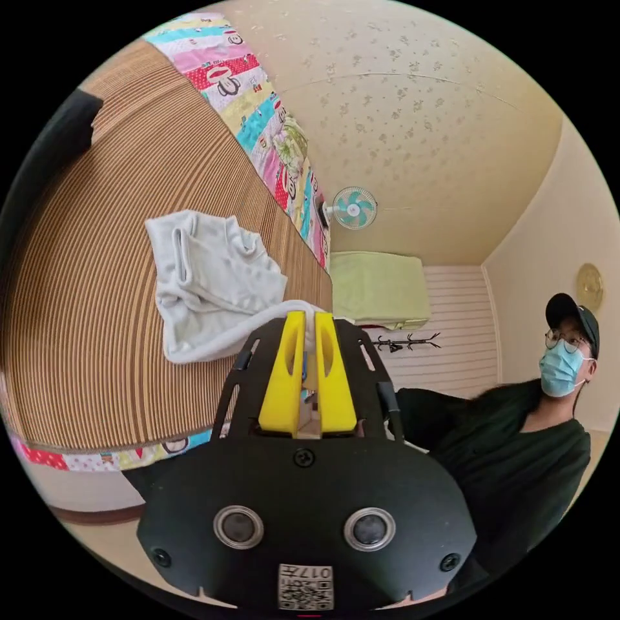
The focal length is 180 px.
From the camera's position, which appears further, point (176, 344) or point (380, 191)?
point (380, 191)

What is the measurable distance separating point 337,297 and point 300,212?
140.9 cm

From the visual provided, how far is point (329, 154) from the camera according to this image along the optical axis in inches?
41.25

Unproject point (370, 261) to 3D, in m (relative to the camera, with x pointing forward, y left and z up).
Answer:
(2.271, -0.757, 0.717)

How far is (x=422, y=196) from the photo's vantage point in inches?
50.21

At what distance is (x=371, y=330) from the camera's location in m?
2.50

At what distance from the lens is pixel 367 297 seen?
7.427ft

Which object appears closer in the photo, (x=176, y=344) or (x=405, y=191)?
(x=176, y=344)

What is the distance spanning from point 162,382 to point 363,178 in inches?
69.81

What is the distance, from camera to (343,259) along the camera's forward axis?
2.33 meters

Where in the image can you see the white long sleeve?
(214,285)

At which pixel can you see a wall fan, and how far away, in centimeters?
(352, 207), 132.5 centimeters

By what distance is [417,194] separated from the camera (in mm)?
1275

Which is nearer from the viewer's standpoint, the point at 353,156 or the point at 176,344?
the point at 176,344

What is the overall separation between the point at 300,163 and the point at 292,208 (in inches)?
13.16

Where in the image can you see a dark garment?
(45, 155)

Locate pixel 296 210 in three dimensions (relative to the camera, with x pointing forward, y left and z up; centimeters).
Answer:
(96.0, 9.6, 62.2)

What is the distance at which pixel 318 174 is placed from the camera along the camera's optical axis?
1236 mm

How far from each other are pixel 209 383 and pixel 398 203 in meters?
1.96

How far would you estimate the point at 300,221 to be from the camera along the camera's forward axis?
1018 millimetres

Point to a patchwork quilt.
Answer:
[271, 135]
